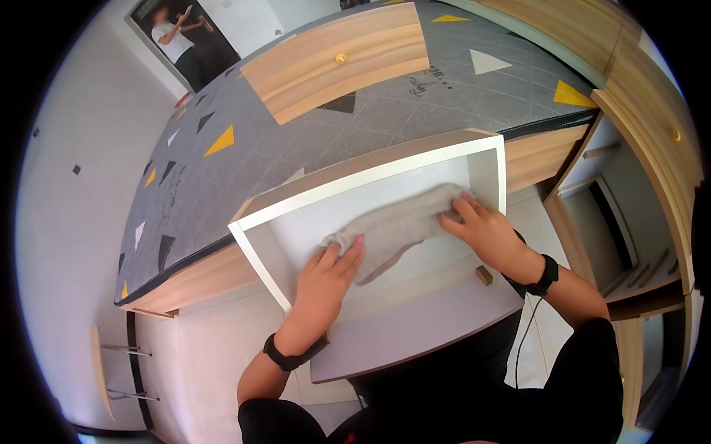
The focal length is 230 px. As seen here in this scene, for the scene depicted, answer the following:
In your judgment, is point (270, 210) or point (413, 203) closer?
point (270, 210)

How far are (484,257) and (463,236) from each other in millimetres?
45

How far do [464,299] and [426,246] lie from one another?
0.128m

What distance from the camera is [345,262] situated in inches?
13.35

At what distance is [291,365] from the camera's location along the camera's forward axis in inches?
11.62

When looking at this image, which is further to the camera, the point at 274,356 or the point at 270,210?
the point at 274,356

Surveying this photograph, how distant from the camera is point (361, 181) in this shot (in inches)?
9.39

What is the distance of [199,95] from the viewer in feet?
3.187

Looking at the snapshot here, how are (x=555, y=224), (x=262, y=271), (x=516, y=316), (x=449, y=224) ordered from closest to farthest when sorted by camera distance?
(x=262, y=271) → (x=449, y=224) → (x=516, y=316) → (x=555, y=224)

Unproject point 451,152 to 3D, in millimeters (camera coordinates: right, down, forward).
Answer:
(103, -100, 239)

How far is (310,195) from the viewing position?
0.237 metres

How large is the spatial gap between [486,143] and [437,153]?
76 mm

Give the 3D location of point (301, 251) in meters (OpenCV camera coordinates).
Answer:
(-0.101, 0.021, 0.363)

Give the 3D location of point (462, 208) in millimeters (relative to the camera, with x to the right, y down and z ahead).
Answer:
(142, -43, 304)

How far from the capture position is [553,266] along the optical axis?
241 mm

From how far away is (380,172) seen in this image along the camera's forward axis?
0.778 feet

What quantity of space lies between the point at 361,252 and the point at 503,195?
238 millimetres

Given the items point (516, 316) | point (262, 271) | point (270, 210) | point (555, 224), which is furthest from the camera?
point (555, 224)

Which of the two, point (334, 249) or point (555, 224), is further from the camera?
point (555, 224)

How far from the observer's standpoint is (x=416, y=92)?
1.269ft

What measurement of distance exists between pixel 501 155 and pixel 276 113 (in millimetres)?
469

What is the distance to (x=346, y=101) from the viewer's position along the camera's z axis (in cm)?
43.6

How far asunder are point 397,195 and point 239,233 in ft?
0.758
